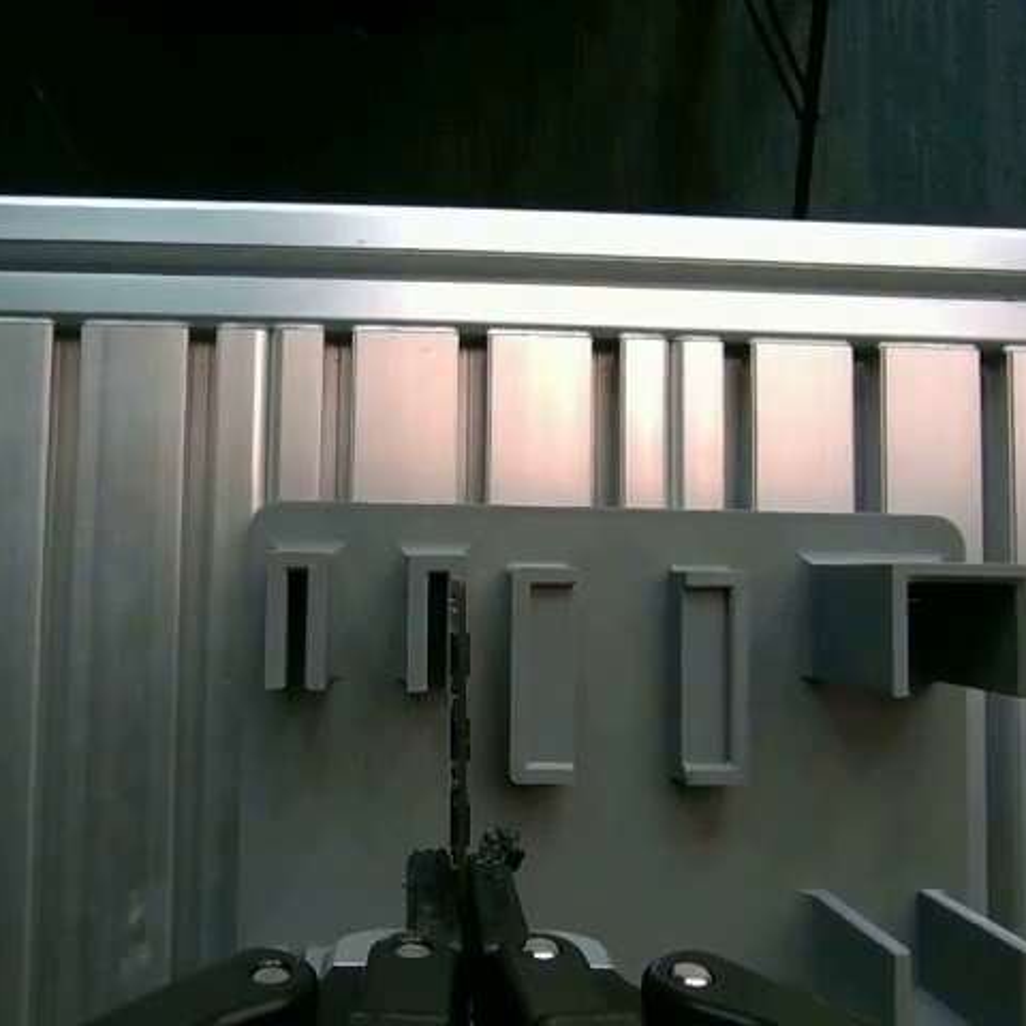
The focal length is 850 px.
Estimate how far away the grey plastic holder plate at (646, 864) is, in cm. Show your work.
Actual size ≈ 20.8 cm
Edge pixels: (242, 732), (965, 750)
Size in the image = √((965 − 242)² + (750 − 732)²) = 723 px
Distance = focal length × actual size ÷ size in the image = 850 × 20.8 ÷ 723 = 24.5 cm
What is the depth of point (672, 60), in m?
1.100
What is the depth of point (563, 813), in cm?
23.8
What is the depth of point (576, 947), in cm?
11.3
